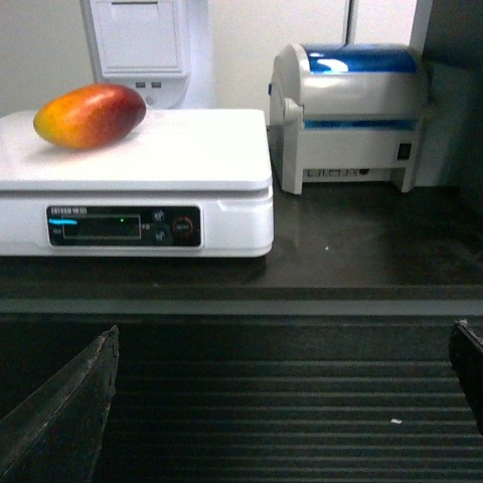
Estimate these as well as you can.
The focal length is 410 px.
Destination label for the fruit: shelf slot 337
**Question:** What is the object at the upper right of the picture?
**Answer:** It is a rounded white machine with a shiny blue cover, which looks like a label printer.

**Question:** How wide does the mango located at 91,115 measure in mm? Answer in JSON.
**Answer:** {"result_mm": 60}

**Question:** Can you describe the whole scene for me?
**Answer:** A white weighing scale with a dark display panel sits on a dark counter, with a red and yellow mango on its left side. To the right is a white and blue machine, and a white box-shaped device is behind the scale. The front of the counter below has dark horizontal ridges, and dark gripper fingers show at the lower left and right edges.

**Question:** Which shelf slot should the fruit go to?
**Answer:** The fruit should go to shelf slot 337.

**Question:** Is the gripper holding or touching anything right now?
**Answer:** No, the gripper is open and isn't holding or touching anything.

